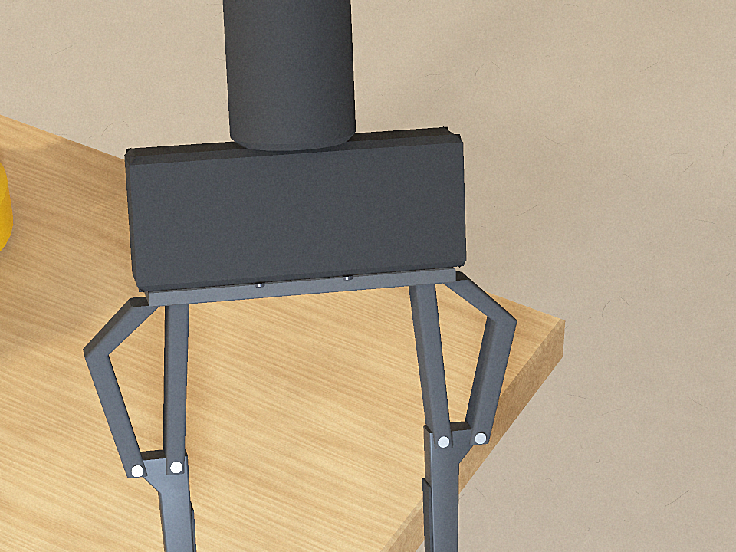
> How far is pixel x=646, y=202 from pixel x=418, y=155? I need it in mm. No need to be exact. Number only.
1734
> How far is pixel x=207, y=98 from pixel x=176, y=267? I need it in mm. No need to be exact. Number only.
1907
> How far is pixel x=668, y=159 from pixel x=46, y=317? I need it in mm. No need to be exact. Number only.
1567
